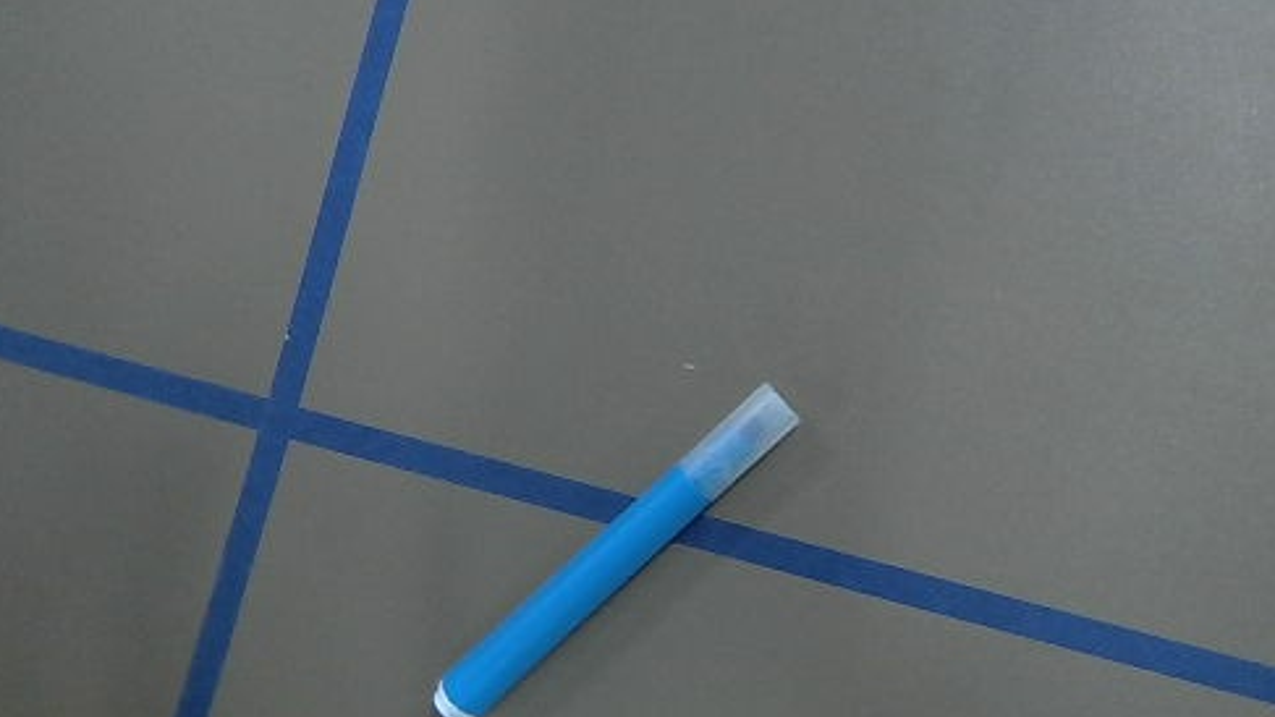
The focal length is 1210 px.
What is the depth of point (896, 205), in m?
0.360
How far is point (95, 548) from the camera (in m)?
0.368
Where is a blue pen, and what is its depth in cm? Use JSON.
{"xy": [472, 686], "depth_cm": 34.3}
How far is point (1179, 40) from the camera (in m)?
0.358
